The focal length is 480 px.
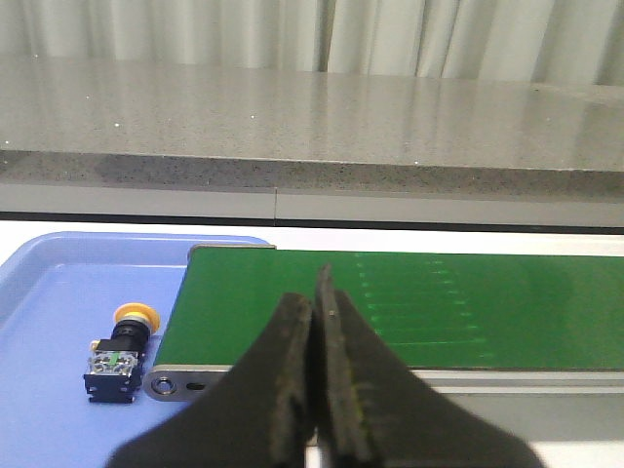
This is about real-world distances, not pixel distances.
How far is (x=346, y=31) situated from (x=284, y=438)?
3.911 feet

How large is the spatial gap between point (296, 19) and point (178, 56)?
29.9 cm

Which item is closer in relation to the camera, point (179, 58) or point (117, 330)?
point (117, 330)

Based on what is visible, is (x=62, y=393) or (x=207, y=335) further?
(x=62, y=393)

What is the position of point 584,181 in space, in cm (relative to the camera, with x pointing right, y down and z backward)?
(34.9, -3.9, -62.0)

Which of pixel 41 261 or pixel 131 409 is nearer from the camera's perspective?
pixel 131 409

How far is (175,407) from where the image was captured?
361 mm

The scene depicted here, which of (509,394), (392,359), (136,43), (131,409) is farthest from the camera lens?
(136,43)

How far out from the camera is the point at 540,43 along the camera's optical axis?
1.179m

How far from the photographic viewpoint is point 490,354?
1.105 ft

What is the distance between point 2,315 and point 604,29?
134.9 centimetres

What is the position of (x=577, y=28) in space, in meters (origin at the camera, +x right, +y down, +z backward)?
(0.649, -0.450, -1.182)

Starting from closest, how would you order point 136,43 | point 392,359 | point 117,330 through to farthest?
point 392,359
point 117,330
point 136,43

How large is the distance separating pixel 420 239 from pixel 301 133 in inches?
9.12

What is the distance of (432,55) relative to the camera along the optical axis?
3.868 ft

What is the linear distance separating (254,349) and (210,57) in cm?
120.3

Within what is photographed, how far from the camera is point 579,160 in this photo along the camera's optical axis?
25.27 inches

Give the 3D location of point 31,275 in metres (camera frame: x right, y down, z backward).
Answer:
(-0.283, 0.064, -0.486)

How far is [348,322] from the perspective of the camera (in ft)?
0.318

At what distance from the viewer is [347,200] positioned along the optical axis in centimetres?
62.8

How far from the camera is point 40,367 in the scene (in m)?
0.392

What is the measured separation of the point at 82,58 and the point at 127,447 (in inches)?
49.32

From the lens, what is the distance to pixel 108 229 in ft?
1.962
